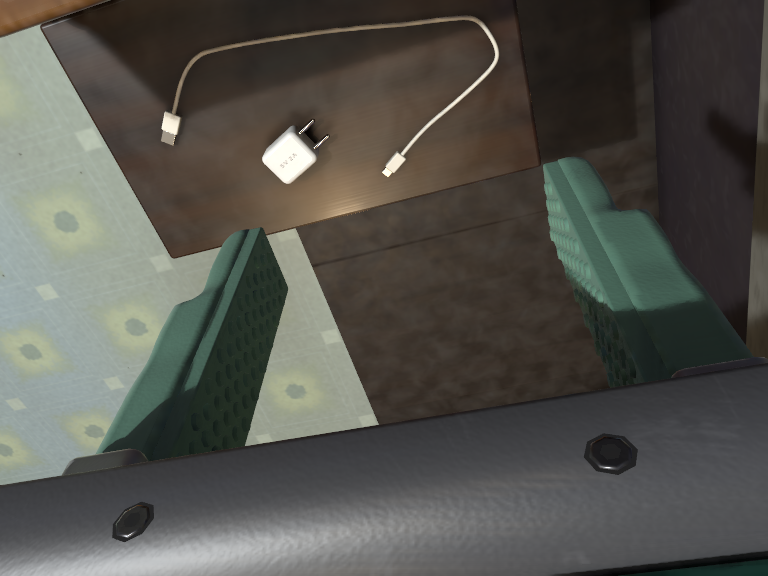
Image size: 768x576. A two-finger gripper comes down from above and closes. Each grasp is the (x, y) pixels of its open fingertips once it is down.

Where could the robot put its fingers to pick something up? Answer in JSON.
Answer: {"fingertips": [[276, 121], [321, 167]]}

